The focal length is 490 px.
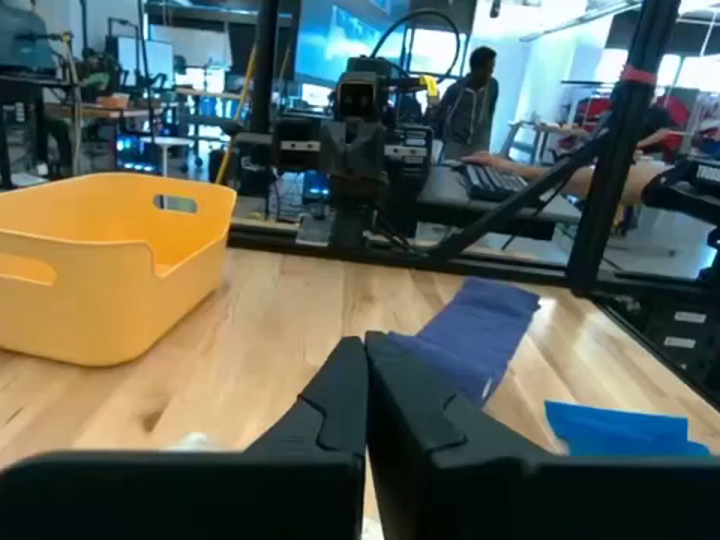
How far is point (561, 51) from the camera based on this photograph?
3.626 metres

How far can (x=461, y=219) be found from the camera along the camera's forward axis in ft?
2.625

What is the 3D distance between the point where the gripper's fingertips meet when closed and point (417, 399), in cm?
3.7

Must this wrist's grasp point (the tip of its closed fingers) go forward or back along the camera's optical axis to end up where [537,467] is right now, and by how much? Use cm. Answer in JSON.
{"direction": "back", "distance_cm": 7.2}

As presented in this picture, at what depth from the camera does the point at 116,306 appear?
0.369m

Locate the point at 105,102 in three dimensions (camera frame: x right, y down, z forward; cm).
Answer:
(-182.3, -120.0, 333.0)

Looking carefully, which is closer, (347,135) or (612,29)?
(347,135)

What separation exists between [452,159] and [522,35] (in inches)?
122.54

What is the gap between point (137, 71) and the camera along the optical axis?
3613 millimetres

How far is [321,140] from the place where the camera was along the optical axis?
563 millimetres

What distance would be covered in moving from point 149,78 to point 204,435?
3.861m

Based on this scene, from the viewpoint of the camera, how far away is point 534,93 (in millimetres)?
3845

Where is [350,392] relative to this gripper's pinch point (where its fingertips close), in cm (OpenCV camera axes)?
(-0.2, -0.1, -3.5)

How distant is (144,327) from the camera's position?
39.3 centimetres

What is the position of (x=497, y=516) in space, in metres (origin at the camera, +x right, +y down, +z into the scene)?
(0.012, 0.022, 0.044)

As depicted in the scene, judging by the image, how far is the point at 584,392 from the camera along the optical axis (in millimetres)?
455

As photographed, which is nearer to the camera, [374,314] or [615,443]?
[615,443]

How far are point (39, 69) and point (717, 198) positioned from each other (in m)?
3.852

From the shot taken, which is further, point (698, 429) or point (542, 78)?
point (542, 78)

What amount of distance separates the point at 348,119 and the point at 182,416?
375 millimetres

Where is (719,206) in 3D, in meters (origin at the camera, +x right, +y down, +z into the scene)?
(0.558, -0.099, 0.802)

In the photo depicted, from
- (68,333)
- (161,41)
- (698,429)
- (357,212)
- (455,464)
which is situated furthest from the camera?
(161,41)

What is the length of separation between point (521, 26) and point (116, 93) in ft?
10.094

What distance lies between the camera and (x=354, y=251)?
0.684m

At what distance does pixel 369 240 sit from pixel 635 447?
0.432 m

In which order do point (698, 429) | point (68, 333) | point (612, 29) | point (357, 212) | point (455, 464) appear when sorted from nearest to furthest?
point (455, 464), point (68, 333), point (698, 429), point (357, 212), point (612, 29)

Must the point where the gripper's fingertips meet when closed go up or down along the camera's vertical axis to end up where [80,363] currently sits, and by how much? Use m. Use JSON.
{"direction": "down", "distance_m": 0.056}
